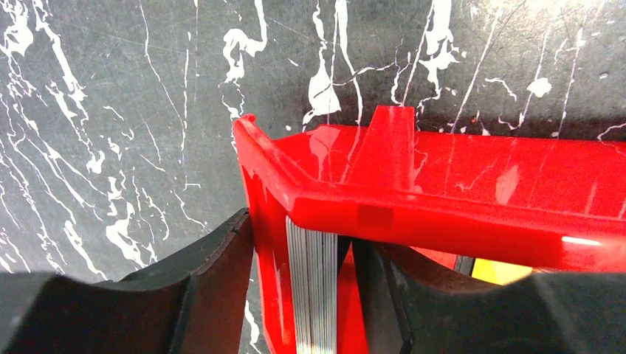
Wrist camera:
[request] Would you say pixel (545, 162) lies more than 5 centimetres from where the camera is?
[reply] yep
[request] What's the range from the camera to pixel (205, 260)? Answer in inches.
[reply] 3.4 inches
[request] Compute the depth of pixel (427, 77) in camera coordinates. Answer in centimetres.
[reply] 12.2 centimetres
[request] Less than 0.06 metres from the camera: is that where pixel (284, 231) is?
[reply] nope
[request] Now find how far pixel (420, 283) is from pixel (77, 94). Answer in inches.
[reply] 8.0 inches
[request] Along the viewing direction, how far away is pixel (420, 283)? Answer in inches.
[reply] 2.6 inches
